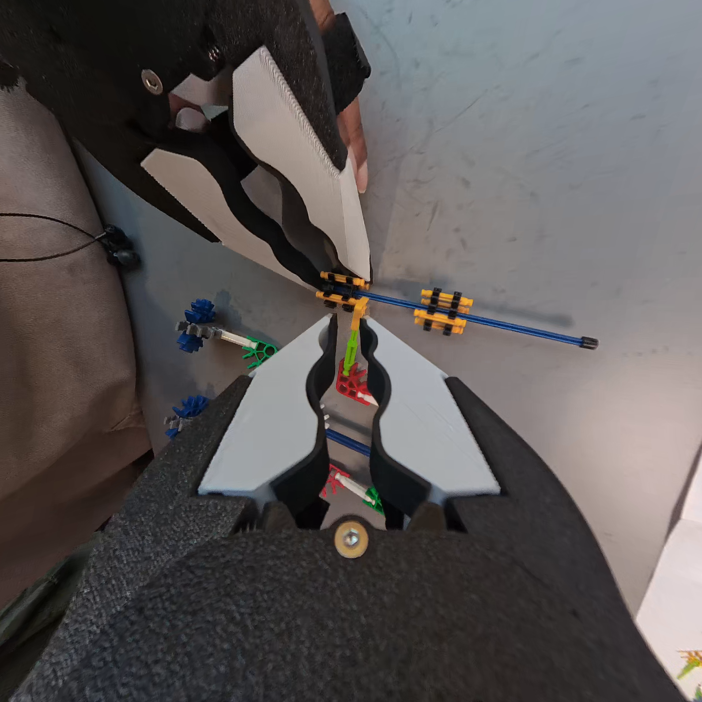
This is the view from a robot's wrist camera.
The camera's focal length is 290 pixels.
[INFO] the yellow connector near (359, 309) to the blue rod near (524, 328) dist: 3 inches.
[INFO] estimated 3D distance, the held wheel near (342, 290) to pixel (267, 5): 4 inches.
[INFO] pixel (667, 322) range from camera: 5 inches.
[INFO] pixel (267, 5) or the red connector near (349, 383) in front: Pixel (267, 5).
[INFO] front-most of pixel (101, 502), the held wheel near (342, 290): The held wheel near (342, 290).
[INFO] range the red connector near (349, 383) to pixel (667, 322): 6 inches.
